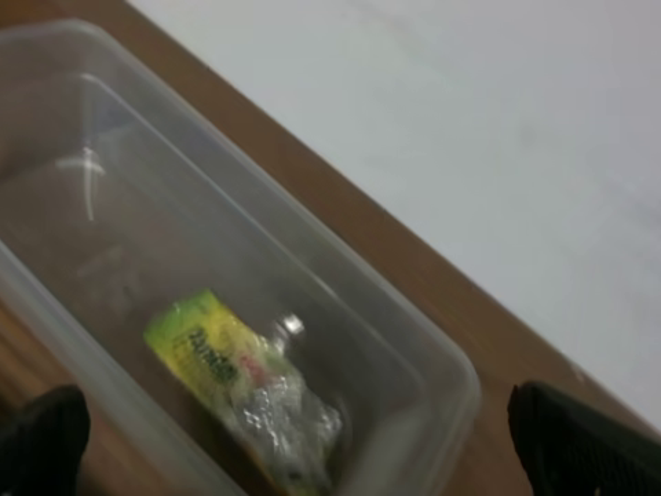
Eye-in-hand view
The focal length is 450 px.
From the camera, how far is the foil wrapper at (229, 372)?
About 261 millimetres
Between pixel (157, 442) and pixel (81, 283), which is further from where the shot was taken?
Pixel (81, 283)
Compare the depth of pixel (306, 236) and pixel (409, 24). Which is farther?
Pixel (409, 24)
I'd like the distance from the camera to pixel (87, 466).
About 222 millimetres
